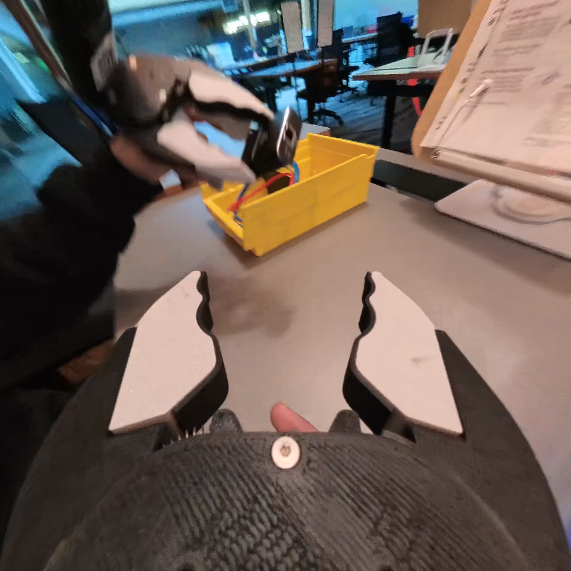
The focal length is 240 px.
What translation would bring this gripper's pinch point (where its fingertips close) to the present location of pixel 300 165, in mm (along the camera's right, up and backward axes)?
(36, 284, -439)

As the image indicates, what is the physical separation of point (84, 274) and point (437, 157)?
1.696ft

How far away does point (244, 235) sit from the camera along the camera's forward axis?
37.9cm

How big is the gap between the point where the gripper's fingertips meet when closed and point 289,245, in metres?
0.300

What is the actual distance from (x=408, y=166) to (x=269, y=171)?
51.8 cm

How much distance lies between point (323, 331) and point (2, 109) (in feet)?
22.349

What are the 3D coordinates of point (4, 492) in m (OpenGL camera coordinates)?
(-0.236, -0.174, -0.201)

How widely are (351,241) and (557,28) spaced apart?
0.316 m

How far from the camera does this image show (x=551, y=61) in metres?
0.267

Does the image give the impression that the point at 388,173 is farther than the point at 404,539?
Yes

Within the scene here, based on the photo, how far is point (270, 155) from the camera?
0.210m

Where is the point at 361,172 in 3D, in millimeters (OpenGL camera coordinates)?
(138, 207, -438)

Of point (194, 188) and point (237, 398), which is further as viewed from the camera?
point (194, 188)

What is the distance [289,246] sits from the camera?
437 millimetres

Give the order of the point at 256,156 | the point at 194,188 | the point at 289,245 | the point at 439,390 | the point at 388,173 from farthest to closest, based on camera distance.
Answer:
the point at 194,188 → the point at 388,173 → the point at 289,245 → the point at 256,156 → the point at 439,390

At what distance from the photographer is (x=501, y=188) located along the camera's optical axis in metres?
0.437

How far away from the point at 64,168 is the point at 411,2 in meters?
6.969

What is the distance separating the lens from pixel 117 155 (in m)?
0.248

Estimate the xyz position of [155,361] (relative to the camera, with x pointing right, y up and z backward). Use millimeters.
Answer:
(-40, -23, -74)

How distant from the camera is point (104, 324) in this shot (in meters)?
0.395

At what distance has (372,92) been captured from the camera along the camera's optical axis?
1.900 m

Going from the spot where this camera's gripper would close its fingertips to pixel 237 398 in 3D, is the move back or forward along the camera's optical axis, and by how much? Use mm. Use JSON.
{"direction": "forward", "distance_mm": 113}

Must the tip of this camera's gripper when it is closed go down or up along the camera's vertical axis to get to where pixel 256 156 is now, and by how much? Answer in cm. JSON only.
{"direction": "up", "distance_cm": 11.1}

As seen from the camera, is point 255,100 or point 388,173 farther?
point 388,173

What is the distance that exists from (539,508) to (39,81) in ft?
24.241

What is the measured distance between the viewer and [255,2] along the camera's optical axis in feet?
15.518

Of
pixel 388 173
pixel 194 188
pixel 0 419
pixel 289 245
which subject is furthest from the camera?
pixel 194 188
